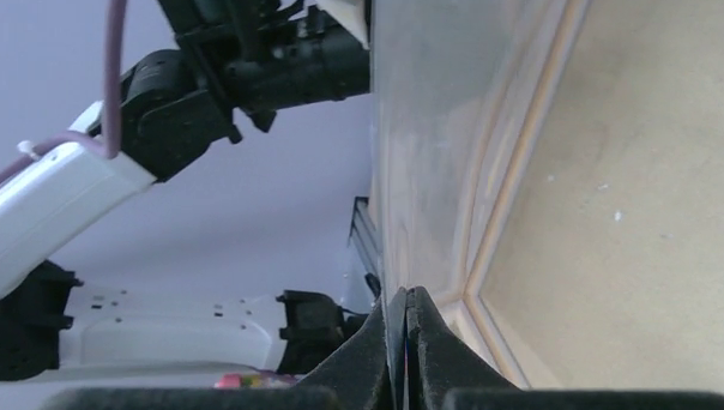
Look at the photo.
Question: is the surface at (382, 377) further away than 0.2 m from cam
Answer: No

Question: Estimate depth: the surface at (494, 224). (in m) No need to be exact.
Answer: Approximately 0.42 m.

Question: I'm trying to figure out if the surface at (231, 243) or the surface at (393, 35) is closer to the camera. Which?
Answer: The surface at (393, 35).

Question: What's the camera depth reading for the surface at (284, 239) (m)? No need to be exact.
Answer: That's 0.85 m.

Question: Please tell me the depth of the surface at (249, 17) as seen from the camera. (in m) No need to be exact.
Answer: The surface at (249, 17) sits about 0.33 m away.

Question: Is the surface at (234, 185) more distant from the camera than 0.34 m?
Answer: Yes

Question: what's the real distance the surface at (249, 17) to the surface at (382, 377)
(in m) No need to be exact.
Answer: roughly 0.29 m

